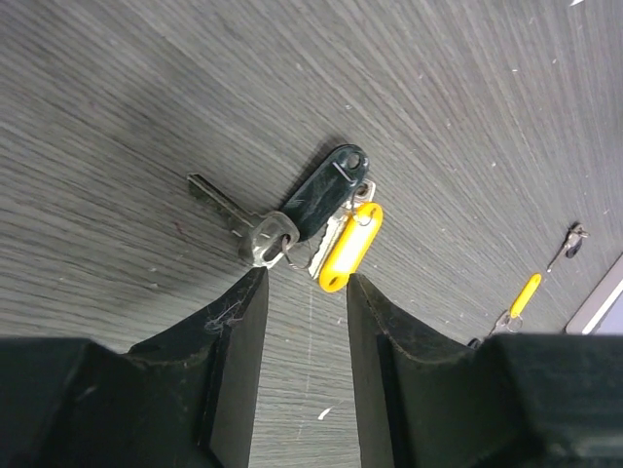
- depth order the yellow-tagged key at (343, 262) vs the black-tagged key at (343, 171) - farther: The yellow-tagged key
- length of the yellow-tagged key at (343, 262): 4.8 cm
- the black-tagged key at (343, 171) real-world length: 4.1 cm
